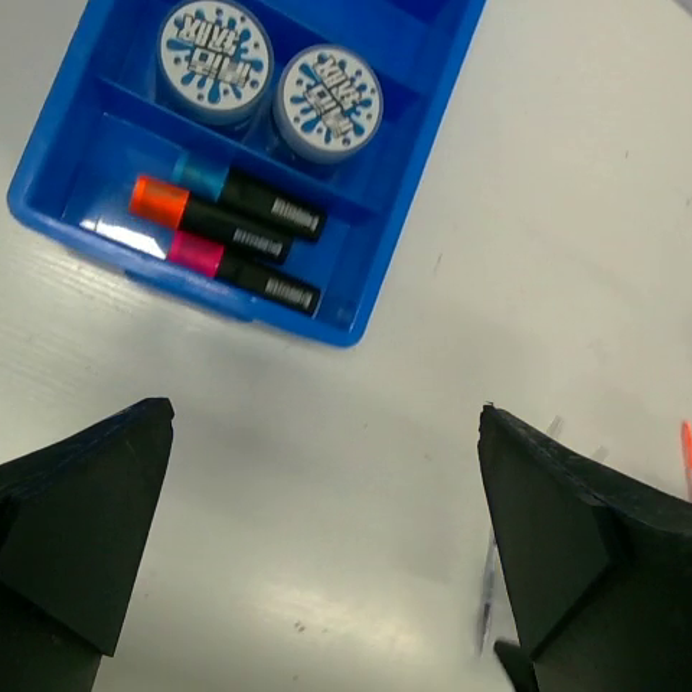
- side shift to align with the orange-capped highlighter at (157, 201): Left by 11cm.
- the blue tray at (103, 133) horizontal side vs hand: Left.
- the blue tray forward offset from the jaw tips along the approach axis: 25cm.
